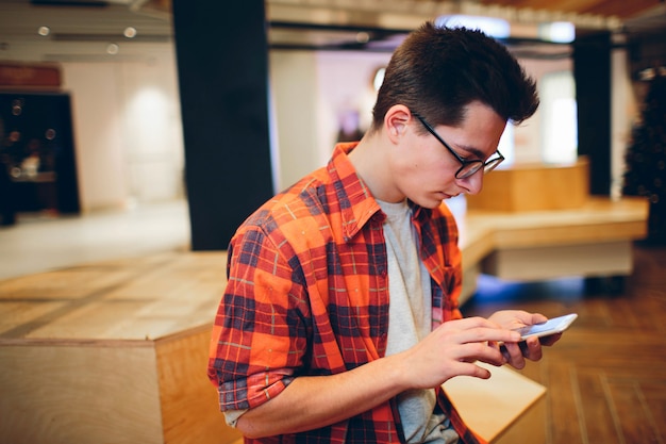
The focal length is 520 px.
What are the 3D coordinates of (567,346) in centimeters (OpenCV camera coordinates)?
(143, 76, 319)

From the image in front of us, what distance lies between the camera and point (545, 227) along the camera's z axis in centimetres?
385

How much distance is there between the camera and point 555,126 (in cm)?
1062

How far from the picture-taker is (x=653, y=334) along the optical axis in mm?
3299

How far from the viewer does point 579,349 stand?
3.13 m

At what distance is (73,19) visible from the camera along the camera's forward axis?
4586 millimetres

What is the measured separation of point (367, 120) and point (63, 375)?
889 centimetres

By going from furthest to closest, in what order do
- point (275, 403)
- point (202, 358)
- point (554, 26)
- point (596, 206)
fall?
1. point (554, 26)
2. point (596, 206)
3. point (202, 358)
4. point (275, 403)

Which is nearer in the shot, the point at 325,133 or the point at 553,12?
the point at 553,12

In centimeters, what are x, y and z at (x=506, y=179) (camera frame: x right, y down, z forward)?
(142, -35, 425)

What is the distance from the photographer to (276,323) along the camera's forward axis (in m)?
0.85

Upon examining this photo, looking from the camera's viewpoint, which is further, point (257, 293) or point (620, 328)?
point (620, 328)

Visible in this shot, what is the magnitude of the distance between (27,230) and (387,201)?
644cm

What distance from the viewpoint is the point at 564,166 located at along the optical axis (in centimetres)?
421

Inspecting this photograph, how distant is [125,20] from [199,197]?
10.9 feet

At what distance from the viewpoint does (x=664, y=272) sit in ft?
15.9

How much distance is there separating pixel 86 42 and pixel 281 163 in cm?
272

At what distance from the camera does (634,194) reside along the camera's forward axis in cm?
217

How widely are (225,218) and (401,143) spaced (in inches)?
68.6

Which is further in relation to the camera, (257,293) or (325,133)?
(325,133)

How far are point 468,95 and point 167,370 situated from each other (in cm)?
102

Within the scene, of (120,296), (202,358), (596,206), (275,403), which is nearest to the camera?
(275,403)

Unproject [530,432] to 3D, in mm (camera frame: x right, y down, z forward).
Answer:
(627, 669, 1657)
